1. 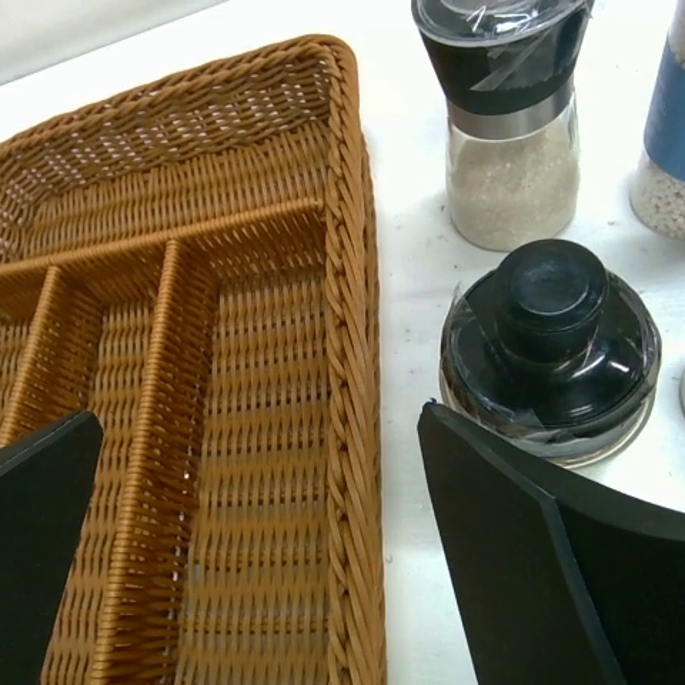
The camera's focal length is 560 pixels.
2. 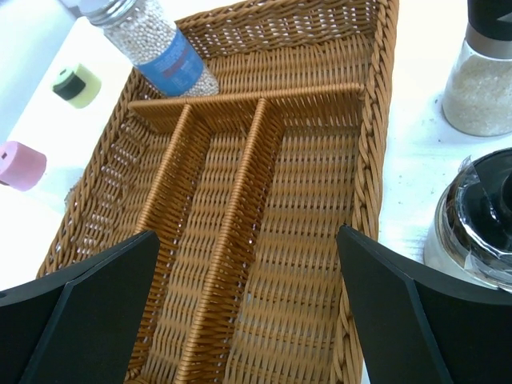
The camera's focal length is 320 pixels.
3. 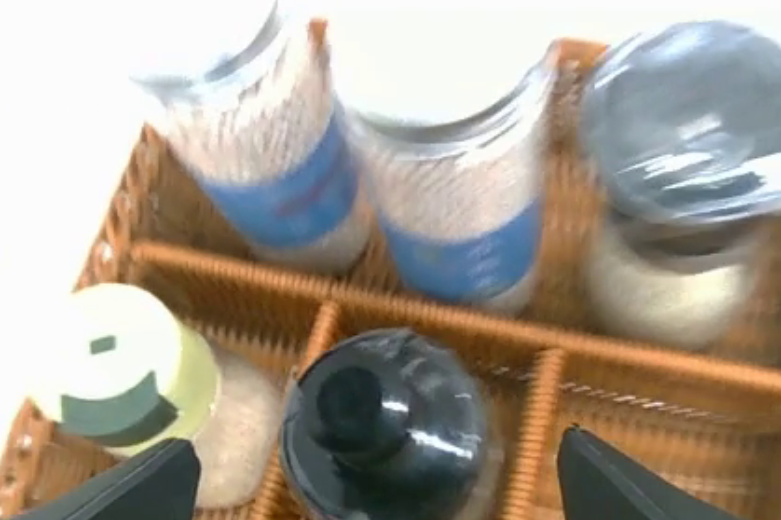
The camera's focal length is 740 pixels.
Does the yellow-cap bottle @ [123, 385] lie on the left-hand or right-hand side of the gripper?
I'd say left.
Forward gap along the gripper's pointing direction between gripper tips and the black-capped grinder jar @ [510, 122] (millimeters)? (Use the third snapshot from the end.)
Roughly 124 mm.
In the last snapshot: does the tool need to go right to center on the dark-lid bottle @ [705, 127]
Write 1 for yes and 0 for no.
1
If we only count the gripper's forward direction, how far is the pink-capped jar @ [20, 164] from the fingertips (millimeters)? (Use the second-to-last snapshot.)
Approx. 150 mm.
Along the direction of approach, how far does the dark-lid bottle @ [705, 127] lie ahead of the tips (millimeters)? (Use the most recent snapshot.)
I'd say 83 mm.
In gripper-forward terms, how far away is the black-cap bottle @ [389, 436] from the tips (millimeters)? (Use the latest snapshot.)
Close to 13 mm.
